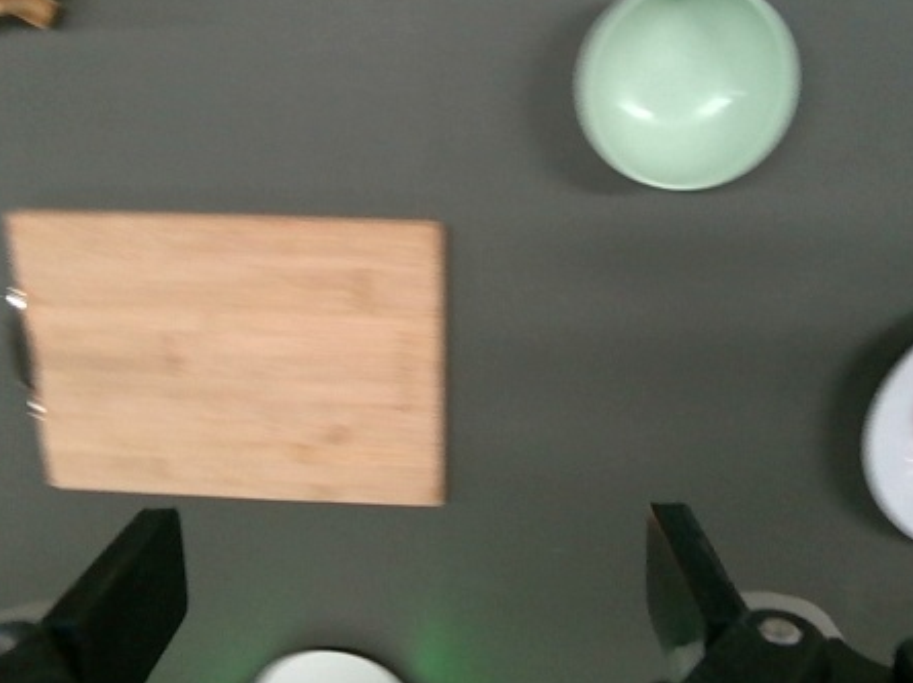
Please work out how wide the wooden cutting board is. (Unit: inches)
13.0 inches.
